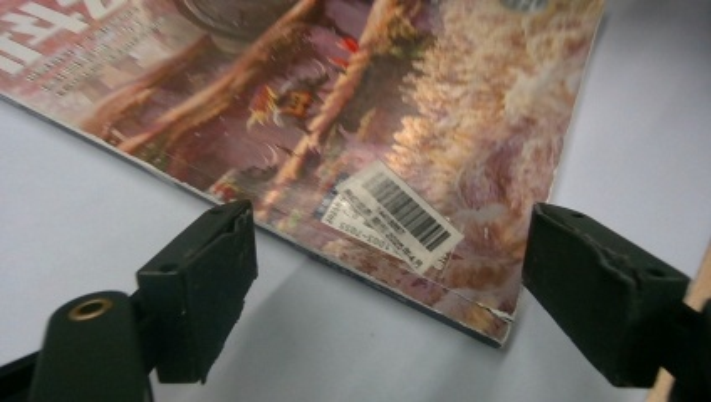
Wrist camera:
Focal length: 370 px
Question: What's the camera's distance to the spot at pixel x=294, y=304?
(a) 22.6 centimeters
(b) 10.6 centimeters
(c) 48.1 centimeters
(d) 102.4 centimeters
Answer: (b)

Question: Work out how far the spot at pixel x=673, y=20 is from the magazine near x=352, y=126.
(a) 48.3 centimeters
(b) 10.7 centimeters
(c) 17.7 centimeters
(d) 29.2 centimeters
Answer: (c)

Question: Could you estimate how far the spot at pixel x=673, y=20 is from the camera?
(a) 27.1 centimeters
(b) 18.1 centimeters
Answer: (b)

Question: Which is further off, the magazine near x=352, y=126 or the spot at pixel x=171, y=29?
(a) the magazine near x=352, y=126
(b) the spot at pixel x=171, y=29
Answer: (b)

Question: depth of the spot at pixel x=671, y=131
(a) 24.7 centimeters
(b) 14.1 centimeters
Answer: (b)

